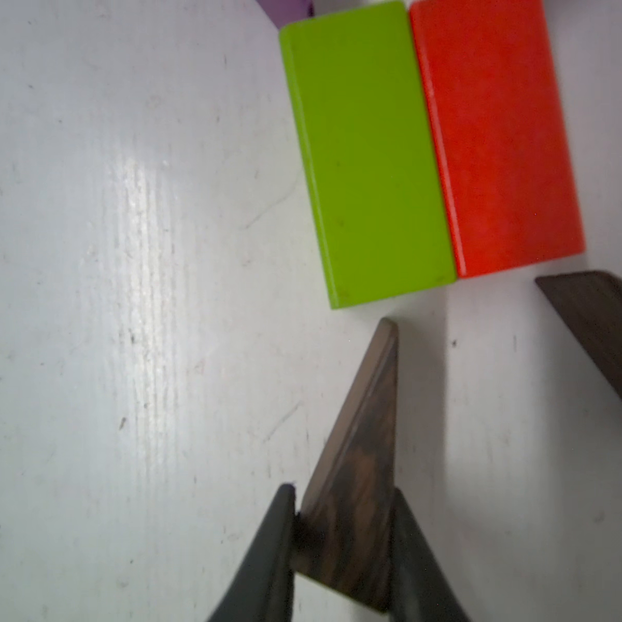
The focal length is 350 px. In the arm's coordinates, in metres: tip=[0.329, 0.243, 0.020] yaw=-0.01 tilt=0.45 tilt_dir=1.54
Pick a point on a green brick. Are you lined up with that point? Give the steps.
Green brick: at (351, 66)
Where the gripper would land: (334, 508)
Gap right in the picture ≈ 0.003 m
Gap up in the picture ≈ 0.101 m
Picture right, in the arm's axes = (cos(yaw), sin(yaw)) = (cos(-0.01), sin(-0.01)) = (1.000, -0.010)
Picture up, in the arm's axes = (-sin(yaw), cos(yaw)) = (0.010, 1.000)
Move = gap right × picture right + gap up × picture up = 0.003 × (1.000, -0.010) + 0.101 × (0.010, 1.000) = (0.004, 0.101) m
New position = tip + move = (0.329, 0.243) + (0.004, 0.101) = (0.333, 0.344) m
Distance to move = √(0.004² + 0.101²) = 0.101 m
Lined up (within 0.02 m)? 0.101 ≥ 0.02, so no
